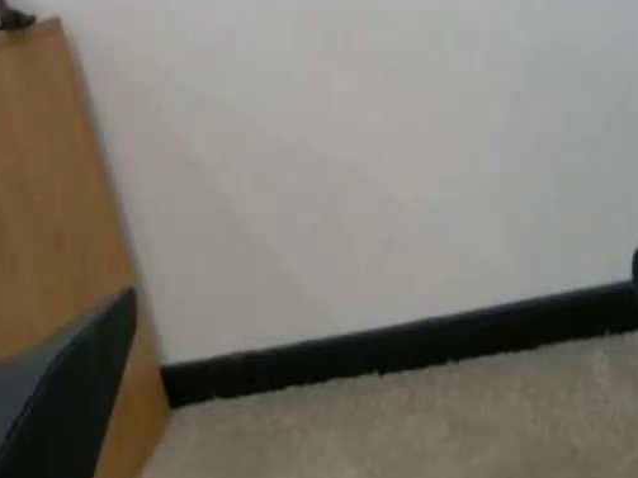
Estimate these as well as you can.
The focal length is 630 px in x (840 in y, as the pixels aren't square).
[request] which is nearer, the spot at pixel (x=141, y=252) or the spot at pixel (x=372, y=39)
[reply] the spot at pixel (x=372, y=39)
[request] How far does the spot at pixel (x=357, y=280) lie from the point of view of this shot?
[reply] ~80.6 cm
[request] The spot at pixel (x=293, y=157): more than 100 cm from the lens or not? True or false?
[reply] false
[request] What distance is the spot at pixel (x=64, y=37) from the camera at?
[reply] ~77.5 cm
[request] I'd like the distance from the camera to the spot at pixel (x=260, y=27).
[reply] ~73.5 cm
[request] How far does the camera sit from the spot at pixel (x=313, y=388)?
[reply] ~84.5 cm
